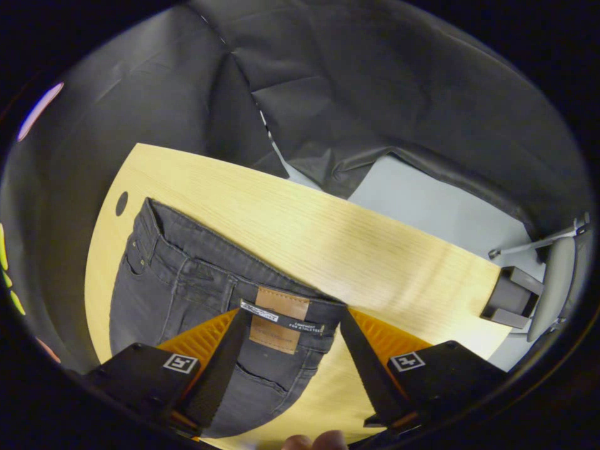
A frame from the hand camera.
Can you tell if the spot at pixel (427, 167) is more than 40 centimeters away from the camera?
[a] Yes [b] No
a
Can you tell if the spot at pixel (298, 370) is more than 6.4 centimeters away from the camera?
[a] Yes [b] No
a
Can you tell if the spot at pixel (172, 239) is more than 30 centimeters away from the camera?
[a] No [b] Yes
a
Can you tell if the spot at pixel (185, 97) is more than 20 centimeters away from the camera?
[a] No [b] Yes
b
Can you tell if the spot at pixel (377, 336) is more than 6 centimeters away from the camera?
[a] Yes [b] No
a
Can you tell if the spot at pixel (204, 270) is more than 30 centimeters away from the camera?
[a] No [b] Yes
a
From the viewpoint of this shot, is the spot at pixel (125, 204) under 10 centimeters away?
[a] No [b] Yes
a
